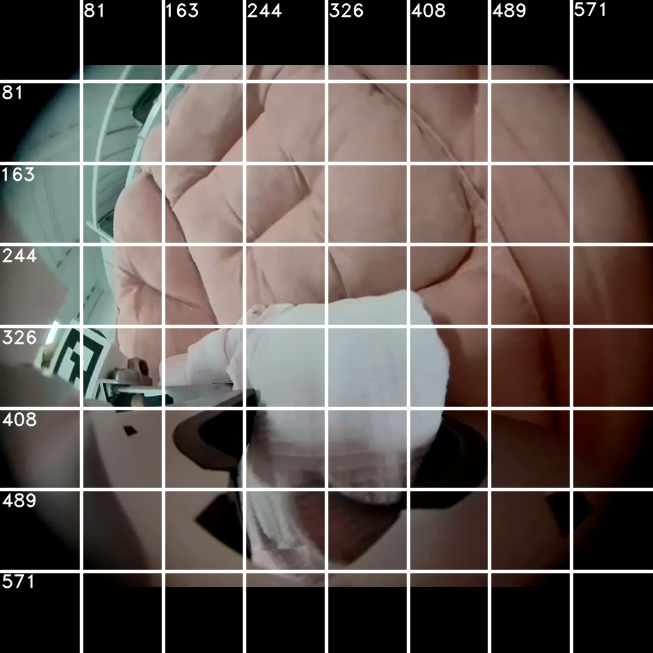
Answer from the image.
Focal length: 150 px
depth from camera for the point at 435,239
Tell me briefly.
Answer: Roughly 10.3cm from the viewpoint.
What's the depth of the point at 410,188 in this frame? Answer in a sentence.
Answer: The camera is 8.8cm from the point at 410,188.
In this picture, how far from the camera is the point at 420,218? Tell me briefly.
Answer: Close to 9.8cm.
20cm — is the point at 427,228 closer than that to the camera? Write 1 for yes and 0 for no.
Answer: 1
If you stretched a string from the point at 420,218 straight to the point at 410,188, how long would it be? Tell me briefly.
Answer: Estimated: 2.5cm.
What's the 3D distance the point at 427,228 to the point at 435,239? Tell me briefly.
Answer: Best guess: 1.1cm.
